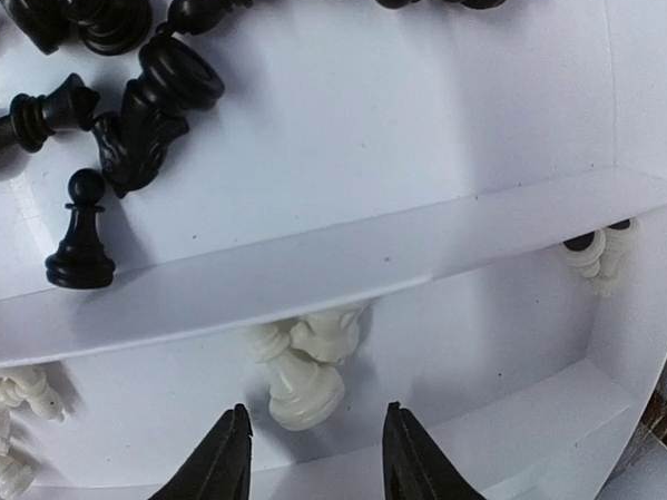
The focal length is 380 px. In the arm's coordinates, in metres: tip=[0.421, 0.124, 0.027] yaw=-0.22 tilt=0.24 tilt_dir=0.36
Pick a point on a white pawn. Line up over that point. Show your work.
White pawn: at (307, 391)
Going straight down, the gripper lands at: (310, 403)
Gap right in the picture ≈ -0.003 m
Gap up in the picture ≈ 0.015 m
Picture right, in the arm's axes = (cos(yaw), sin(yaw)) = (cos(-0.22), sin(-0.22)) = (0.976, -0.218)
Picture up, in the arm's axes = (-sin(yaw), cos(yaw)) = (0.218, 0.976)
Move = gap right · picture right + gap up · picture up = -0.003 · (0.976, -0.218) + 0.015 · (0.218, 0.976) = (0.000, 0.015) m
Goal = tip + move = (0.421, 0.124) + (0.000, 0.015) = (0.421, 0.139) m
Length of the move = √(0.000² + 0.015²) = 0.015 m
Lined up before moving (within 0.02 m)? 0.015 < 0.02, so yes
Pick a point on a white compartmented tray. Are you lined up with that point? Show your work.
White compartmented tray: at (382, 152)
Going straight down, the gripper lands at: (310, 403)
Gap right in the picture ≈ 0.016 m
Gap up in the picture ≈ 0.070 m
Picture right, in the arm's axes = (cos(yaw), sin(yaw)) = (cos(-0.22), sin(-0.22)) = (0.976, -0.218)
Picture up, in the arm's axes = (-sin(yaw), cos(yaw)) = (0.218, 0.976)
Move = gap right · picture right + gap up · picture up = 0.016 · (0.976, -0.218) + 0.070 · (0.218, 0.976) = (0.031, 0.065) m
Goal = tip + move = (0.421, 0.124) + (0.031, 0.065) = (0.452, 0.189) m
Length of the move = √(0.031² + 0.065²) = 0.072 m
Lined up (within 0.02 m)? 0.072 ≥ 0.02, so no
